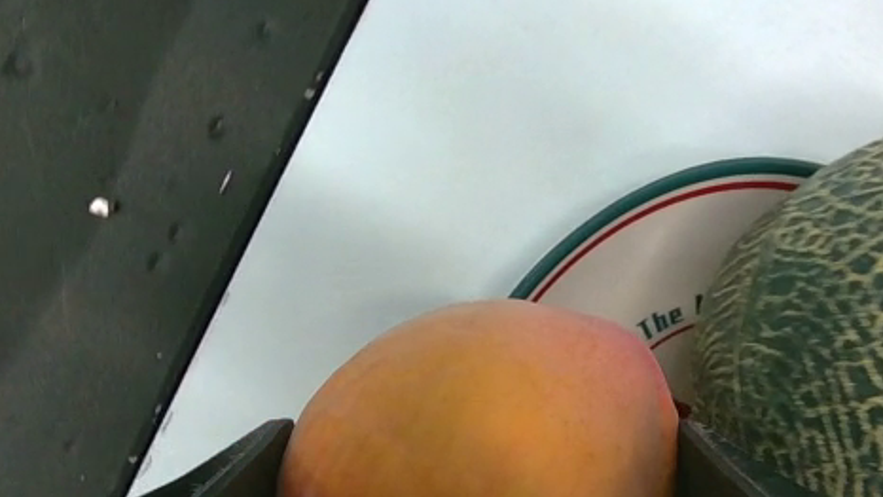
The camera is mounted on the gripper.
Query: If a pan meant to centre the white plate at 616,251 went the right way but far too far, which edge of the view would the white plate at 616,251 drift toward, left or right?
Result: left
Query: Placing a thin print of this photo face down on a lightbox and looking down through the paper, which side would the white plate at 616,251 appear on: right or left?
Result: left
